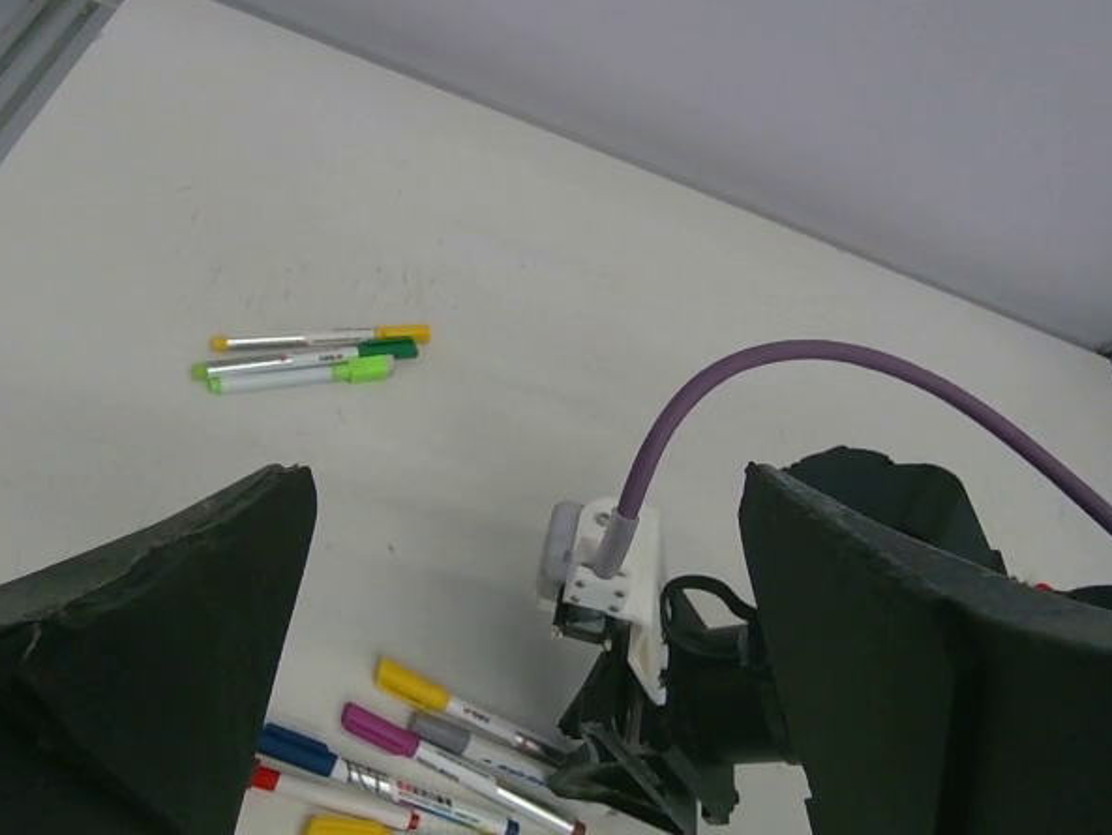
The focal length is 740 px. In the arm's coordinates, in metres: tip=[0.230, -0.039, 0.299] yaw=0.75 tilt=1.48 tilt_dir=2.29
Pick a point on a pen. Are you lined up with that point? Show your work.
Pen: pixel (368, 727)
Going straight down, the gripper lands at: (307, 719)
Error right in the image ≈ 0.030 m
Error up in the image ≈ -0.002 m
Image right, in the arm's axes = (cos(yaw), sin(yaw)) = (cos(0.75), sin(0.75)) = (0.732, 0.682)
Image up, in the arm's axes = (-sin(yaw), cos(yaw)) = (-0.682, 0.732)
Move = error right · image right + error up · image up = 0.030 · (0.732, 0.682) + (-0.002) · (-0.682, 0.732) = (0.023, 0.019) m
New position = tip + move = (0.230, -0.039) + (0.023, 0.019) = (0.253, -0.020) m
Length of the move = √(0.023² + 0.019²) = 0.030 m
Lined up (within 0.02 m)? 0.030 ≥ 0.02, so no
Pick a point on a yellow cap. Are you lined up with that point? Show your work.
Yellow cap: pixel (402, 683)
Going straight down, the gripper lands at: (307, 719)
Error right in the image ≈ 0.044 m
Error up in the image ≈ 0.021 m
Image right, in the arm's axes = (cos(yaw), sin(yaw)) = (cos(0.75), sin(0.75)) = (0.732, 0.682)
Image up, in the arm's axes = (-sin(yaw), cos(yaw)) = (-0.682, 0.732)
Move = error right · image right + error up · image up = 0.044 · (0.732, 0.682) + 0.021 · (-0.682, 0.732) = (0.018, 0.045) m
New position = tip + move = (0.230, -0.039) + (0.018, 0.045) = (0.248, 0.006) m
Length of the move = √(0.018² + 0.045²) = 0.048 m
Lined up (within 0.02 m)? 0.048 ≥ 0.02, so no
